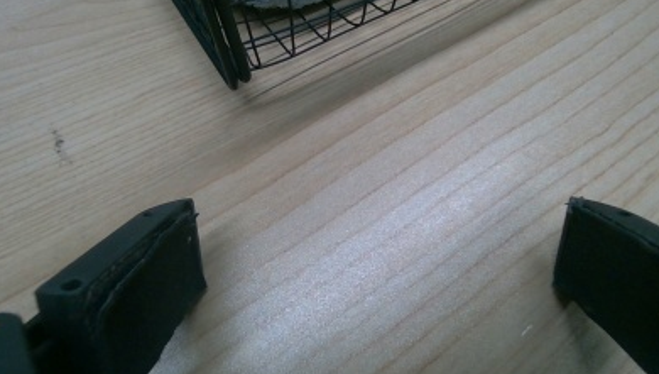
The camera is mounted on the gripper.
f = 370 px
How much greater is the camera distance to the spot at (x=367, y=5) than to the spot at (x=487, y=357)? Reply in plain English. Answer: 59 mm behind.
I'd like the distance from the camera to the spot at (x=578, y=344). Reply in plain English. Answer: Approximately 88 mm.
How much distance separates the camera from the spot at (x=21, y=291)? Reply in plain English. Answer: I'd say 100 mm.
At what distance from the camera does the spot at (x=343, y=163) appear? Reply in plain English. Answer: Depth: 114 mm.
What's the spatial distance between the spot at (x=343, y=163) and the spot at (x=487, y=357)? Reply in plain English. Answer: approx 65 mm
